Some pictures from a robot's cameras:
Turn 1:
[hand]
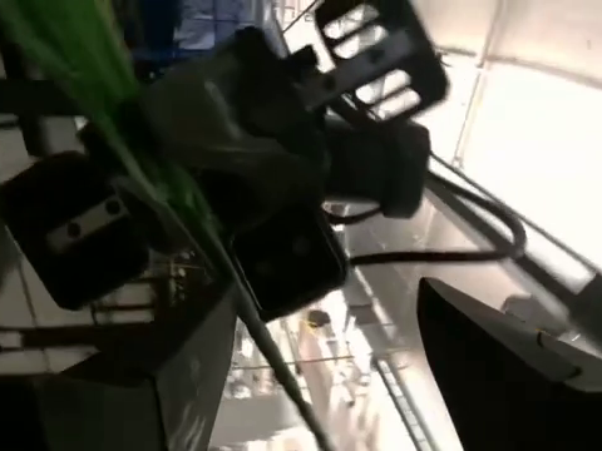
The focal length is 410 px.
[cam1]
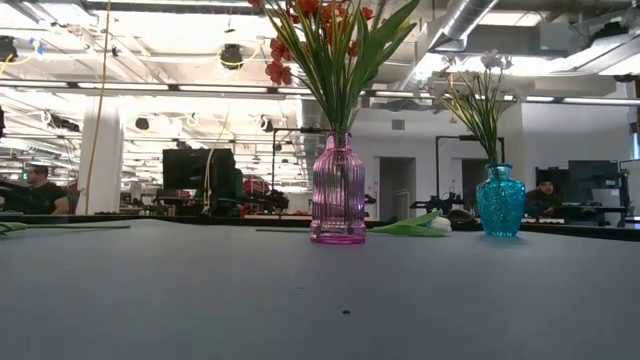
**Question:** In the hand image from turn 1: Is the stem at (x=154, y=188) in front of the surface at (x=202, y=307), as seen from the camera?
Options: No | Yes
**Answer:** No

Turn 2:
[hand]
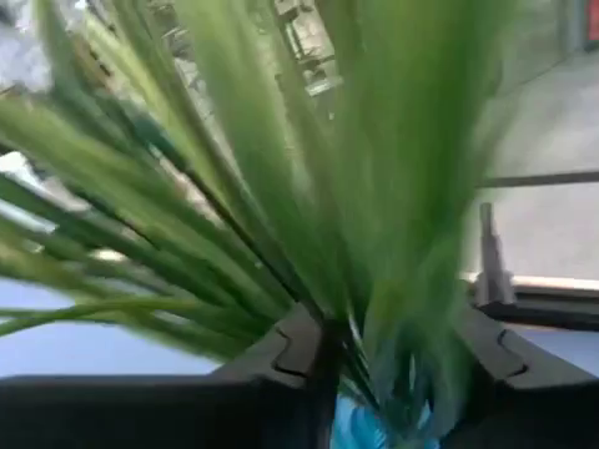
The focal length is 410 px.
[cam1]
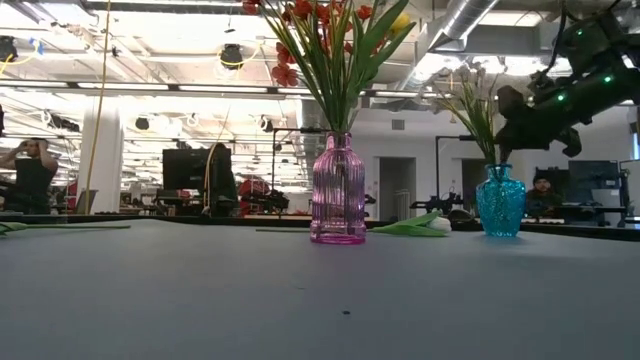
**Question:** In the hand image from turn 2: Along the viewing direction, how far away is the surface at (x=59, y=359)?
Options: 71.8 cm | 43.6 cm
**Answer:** 43.6 cm

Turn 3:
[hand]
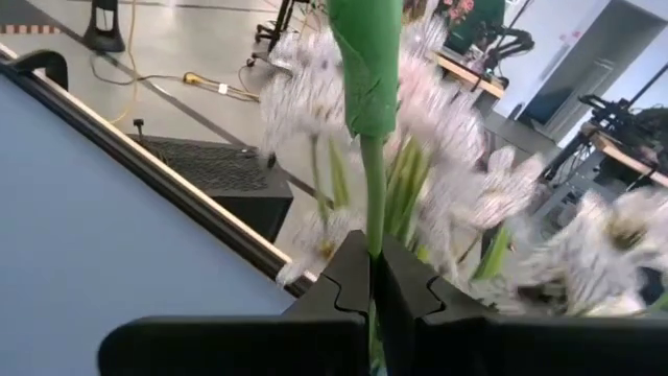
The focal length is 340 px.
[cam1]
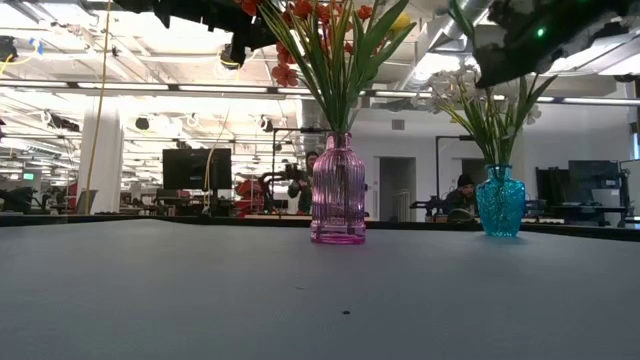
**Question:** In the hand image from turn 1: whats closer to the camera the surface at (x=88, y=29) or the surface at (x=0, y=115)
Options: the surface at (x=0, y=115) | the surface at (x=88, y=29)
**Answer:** the surface at (x=88, y=29)

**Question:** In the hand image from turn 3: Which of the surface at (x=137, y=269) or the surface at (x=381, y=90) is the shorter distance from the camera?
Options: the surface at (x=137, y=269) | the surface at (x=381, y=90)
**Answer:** the surface at (x=381, y=90)

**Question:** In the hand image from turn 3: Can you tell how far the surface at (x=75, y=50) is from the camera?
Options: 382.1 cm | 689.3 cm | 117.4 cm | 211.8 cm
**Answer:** 211.8 cm

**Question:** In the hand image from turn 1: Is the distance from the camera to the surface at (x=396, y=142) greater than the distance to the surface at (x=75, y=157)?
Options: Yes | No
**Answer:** Yes

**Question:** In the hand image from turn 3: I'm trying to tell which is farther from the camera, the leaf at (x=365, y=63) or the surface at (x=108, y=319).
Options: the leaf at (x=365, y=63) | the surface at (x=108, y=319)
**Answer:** the surface at (x=108, y=319)

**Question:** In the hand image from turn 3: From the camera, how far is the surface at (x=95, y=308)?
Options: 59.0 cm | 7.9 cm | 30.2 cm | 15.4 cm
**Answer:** 30.2 cm

